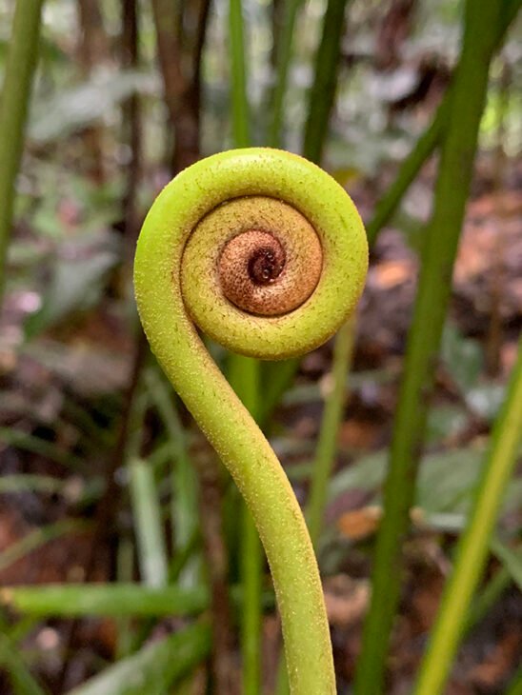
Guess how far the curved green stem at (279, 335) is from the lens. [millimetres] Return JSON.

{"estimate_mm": 198}

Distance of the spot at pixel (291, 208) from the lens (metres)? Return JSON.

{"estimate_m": 0.195}

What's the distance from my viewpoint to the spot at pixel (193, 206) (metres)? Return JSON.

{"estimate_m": 0.191}

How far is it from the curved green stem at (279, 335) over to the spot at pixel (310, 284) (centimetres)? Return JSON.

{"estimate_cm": 1.0}

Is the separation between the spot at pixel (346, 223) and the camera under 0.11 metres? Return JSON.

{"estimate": false}

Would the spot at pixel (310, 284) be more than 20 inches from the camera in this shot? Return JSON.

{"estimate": false}

